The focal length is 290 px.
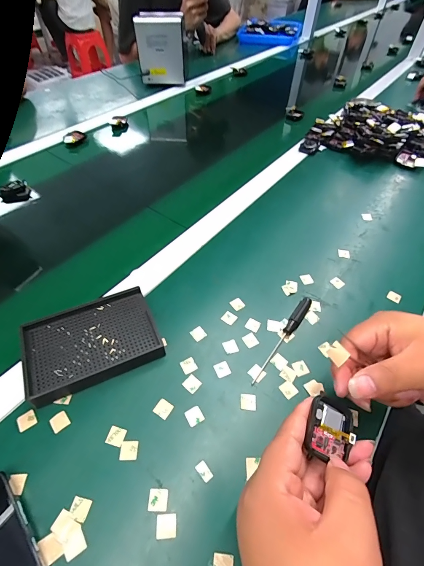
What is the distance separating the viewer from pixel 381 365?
221mm

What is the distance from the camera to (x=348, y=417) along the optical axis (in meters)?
0.226

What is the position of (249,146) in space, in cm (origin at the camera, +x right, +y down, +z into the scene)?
(9.2, -33.2, 70.8)

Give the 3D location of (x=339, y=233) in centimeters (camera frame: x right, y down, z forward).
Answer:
(20.4, -7.9, 46.4)

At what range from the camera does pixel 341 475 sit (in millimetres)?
178

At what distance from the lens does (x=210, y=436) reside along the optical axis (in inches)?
10.90

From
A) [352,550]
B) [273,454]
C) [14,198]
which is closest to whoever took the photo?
[352,550]

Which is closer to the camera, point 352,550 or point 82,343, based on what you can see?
point 352,550

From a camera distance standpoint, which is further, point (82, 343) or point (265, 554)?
point (82, 343)

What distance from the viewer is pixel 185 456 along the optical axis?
266 mm

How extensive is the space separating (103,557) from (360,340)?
0.268 m

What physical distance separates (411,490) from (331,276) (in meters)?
0.253

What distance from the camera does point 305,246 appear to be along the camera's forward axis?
1.462 ft

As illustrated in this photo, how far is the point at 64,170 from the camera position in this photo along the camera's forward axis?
609 mm

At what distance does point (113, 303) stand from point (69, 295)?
82 millimetres

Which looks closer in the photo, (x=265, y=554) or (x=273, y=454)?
(x=265, y=554)

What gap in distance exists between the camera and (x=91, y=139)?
66.5 cm

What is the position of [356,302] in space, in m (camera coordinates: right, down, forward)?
(0.191, 0.026, 0.381)

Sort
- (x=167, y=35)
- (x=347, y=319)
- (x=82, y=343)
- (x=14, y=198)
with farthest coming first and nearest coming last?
(x=167, y=35) > (x=14, y=198) > (x=347, y=319) > (x=82, y=343)

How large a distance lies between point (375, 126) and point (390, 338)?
54.9 centimetres

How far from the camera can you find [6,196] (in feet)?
1.672

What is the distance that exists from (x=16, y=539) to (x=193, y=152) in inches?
55.78

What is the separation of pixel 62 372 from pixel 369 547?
11.05 inches
